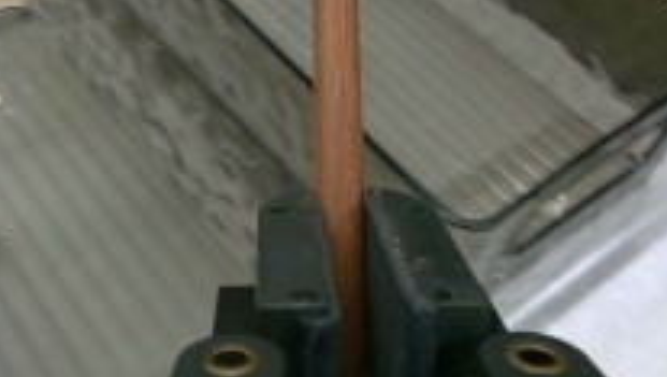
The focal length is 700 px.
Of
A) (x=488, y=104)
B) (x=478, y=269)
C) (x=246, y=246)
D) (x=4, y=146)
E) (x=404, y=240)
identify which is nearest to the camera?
(x=404, y=240)

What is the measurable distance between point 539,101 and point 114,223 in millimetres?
206

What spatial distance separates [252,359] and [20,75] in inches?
11.40

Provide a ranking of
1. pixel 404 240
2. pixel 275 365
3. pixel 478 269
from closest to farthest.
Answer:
pixel 275 365, pixel 404 240, pixel 478 269

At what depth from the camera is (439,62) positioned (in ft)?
1.16

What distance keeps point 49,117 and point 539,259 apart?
21.6 cm

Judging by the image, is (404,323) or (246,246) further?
(246,246)

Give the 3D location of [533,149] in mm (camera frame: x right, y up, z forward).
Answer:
(89, 17, 322)

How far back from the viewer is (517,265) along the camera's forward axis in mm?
266

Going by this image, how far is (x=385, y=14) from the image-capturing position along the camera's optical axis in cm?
37.1

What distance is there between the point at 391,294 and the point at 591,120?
0.919 feet

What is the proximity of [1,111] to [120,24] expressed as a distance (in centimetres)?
8.8

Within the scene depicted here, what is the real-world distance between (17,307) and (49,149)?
0.08 m

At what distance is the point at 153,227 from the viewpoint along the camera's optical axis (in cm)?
27.1

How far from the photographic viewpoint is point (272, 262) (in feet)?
0.27

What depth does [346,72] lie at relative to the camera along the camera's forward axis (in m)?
0.09

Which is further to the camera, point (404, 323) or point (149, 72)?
point (149, 72)

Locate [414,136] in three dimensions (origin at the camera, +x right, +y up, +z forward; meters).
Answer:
(0.035, 0.023, 0.318)

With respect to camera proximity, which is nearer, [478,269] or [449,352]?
[449,352]

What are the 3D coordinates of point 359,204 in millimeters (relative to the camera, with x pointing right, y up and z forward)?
(3, -2, 93)

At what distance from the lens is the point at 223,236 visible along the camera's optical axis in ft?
0.87

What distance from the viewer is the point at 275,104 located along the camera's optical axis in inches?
9.72

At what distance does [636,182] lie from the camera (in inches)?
12.10
